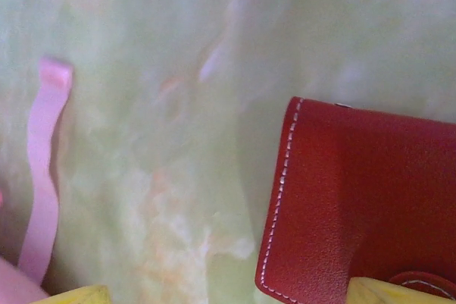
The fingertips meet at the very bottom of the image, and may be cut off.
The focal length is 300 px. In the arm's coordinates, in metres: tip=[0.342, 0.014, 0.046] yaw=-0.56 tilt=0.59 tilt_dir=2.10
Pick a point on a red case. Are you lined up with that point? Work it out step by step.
Red case: pixel (357, 224)
Where the gripper would land: (263, 261)
Gap right in the picture ≈ 0.034 m
Gap up in the picture ≈ 0.020 m
Picture right, in the arm's axes = (cos(yaw), sin(yaw)) = (cos(-0.56), sin(-0.56)) = (0.847, -0.531)
Picture up, in the arm's axes = (-sin(yaw), cos(yaw)) = (0.531, 0.847)
Move = gap right × picture right + gap up × picture up = 0.034 × (0.847, -0.531) + 0.020 × (0.531, 0.847) = (0.039, -0.001) m
New position = tip + move = (0.342, 0.014) + (0.039, -0.001) = (0.381, 0.013) m
Length of the move = √(0.039² + (-0.001)²) = 0.039 m
Lined up (within 0.02 m)? 0.039 ≥ 0.02, so no
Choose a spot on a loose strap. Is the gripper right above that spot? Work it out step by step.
Loose strap: pixel (43, 187)
Where the gripper would land: (263, 261)
Gap right in the picture ≈ -0.151 m
Gap up in the picture ≈ 0.017 m
Picture right, in the arm's axes = (cos(yaw), sin(yaw)) = (cos(-0.56), sin(-0.56)) = (0.847, -0.531)
Picture up, in the arm's axes = (-sin(yaw), cos(yaw)) = (0.531, 0.847)
Move = gap right × picture right + gap up × picture up = -0.151 × (0.847, -0.531) + 0.017 × (0.531, 0.847) = (-0.119, 0.095) m
New position = tip + move = (0.342, 0.014) + (-0.119, 0.095) = (0.223, 0.109) m
Length of the move = √((-0.119)² + 0.095²) = 0.152 m
Lined up (within 0.02 m)? 0.152 ≥ 0.02, so no
